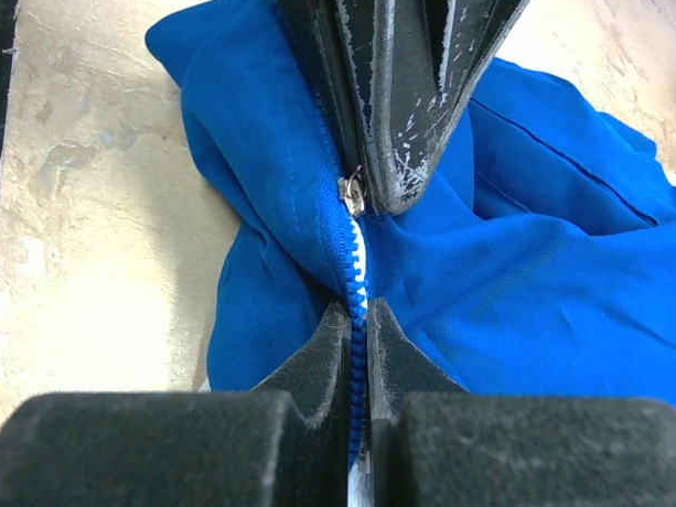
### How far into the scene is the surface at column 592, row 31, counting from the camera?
423 millimeters

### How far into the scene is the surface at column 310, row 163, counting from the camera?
134 millimeters

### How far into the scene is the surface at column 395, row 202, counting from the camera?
138 millimeters

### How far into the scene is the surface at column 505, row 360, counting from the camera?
132 millimeters

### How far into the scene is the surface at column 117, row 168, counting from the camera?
176 millimeters

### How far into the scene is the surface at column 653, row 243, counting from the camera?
147 millimeters

